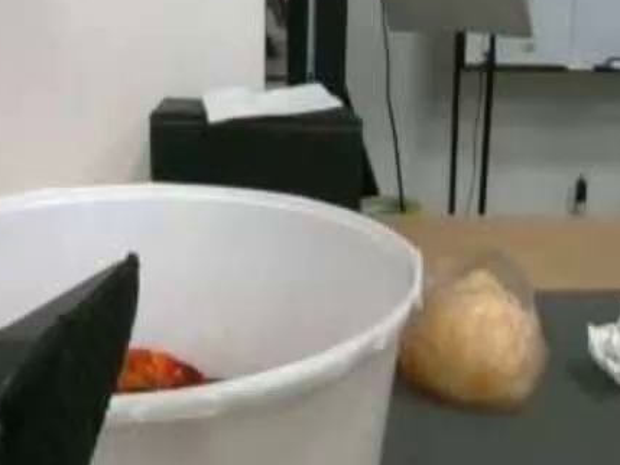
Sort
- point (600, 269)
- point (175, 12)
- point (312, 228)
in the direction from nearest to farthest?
point (312, 228)
point (600, 269)
point (175, 12)

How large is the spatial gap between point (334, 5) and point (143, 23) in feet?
0.86

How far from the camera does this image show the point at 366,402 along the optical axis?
0.24 m

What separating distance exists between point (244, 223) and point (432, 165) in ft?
8.89

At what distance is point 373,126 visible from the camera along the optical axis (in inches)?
117.00

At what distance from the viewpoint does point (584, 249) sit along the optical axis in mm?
695

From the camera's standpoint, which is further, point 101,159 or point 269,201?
point 101,159

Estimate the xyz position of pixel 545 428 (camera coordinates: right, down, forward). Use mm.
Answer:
(134, 83, 383)

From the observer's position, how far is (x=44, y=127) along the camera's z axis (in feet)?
2.51

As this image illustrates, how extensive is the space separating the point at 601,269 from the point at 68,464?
2.030 feet

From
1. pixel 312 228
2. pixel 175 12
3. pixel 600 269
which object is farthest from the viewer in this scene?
pixel 175 12

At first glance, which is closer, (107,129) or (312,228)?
(312,228)

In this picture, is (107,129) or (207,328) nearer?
(207,328)

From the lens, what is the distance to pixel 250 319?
37.6 cm

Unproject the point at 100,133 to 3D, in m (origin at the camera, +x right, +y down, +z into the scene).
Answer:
(-0.220, -0.078, 0.772)

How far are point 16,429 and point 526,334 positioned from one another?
1.138ft

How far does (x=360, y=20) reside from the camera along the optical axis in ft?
9.38

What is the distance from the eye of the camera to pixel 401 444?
0.37 metres

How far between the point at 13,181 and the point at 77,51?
124mm

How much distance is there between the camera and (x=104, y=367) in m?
0.12

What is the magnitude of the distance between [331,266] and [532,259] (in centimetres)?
37.0

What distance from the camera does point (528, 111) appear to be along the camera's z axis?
9.831 ft

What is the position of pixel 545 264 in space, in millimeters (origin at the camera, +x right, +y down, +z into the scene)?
(223, 23, 643)
